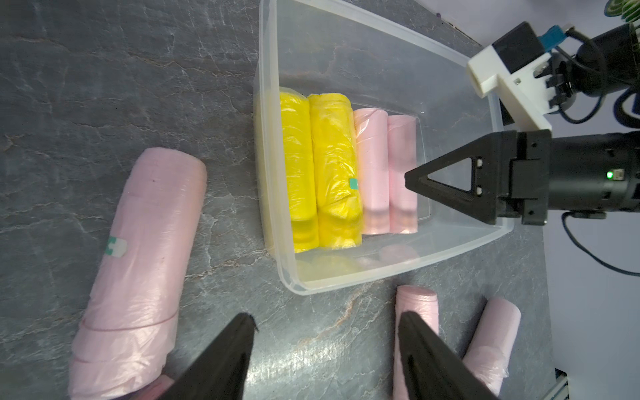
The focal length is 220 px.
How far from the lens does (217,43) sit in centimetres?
21.6

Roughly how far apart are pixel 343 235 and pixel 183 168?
0.455 feet

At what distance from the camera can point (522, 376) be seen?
1.494 feet

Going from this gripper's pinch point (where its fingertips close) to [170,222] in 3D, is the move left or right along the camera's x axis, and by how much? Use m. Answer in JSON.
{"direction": "left", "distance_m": 0.101}

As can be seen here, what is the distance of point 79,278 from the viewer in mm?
158

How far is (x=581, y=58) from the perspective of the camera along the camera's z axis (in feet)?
1.216

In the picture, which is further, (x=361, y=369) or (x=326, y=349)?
(x=361, y=369)

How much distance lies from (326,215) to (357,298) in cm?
12.6

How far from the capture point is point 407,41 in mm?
217

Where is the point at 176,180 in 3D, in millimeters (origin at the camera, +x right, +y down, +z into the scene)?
(-99, -11, 153)

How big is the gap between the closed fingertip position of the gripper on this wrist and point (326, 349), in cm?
18.4

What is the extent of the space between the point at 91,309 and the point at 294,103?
0.189m

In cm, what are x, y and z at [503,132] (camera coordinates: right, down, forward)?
(13.3, -4.4, 16.3)

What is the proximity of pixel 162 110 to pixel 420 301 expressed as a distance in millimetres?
320

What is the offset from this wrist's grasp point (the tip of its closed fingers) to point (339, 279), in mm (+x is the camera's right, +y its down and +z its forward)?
(12, 3, 61)

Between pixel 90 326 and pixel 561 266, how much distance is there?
830 millimetres

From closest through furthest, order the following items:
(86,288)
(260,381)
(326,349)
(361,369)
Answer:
(86,288) → (260,381) → (326,349) → (361,369)

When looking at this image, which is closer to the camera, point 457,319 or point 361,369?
point 361,369

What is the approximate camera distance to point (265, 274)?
0.722ft

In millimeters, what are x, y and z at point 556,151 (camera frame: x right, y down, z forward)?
(166, -31, 159)

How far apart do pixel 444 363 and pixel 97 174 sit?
0.235 metres

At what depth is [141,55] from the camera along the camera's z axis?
0.186m

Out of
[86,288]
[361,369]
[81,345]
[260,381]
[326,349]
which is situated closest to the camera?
[81,345]

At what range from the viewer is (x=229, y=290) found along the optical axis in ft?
0.668

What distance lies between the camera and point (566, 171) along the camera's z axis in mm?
156

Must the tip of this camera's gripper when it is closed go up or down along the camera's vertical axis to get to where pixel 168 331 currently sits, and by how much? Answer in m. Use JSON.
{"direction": "down", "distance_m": 0.032}
